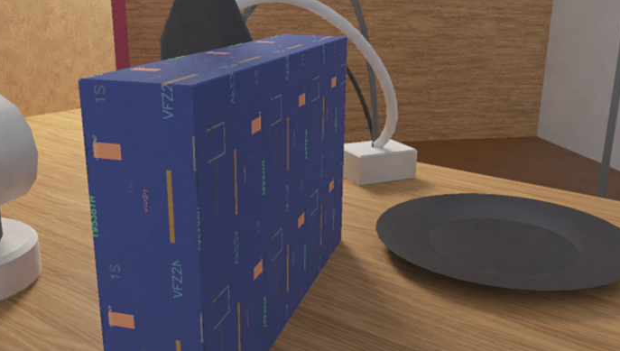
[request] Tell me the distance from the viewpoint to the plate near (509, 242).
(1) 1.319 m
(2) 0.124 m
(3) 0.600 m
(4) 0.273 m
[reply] (3)
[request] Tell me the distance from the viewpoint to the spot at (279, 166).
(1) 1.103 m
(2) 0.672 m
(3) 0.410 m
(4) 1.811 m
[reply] (3)
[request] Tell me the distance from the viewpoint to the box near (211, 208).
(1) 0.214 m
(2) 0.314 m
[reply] (2)
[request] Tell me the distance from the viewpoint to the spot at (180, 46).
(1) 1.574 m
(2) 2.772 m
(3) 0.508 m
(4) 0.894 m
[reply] (3)
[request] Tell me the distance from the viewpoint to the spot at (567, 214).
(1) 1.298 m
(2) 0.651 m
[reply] (2)
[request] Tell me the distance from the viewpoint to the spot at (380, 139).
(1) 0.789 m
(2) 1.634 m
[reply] (1)
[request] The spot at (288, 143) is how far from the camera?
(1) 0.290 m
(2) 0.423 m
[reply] (2)
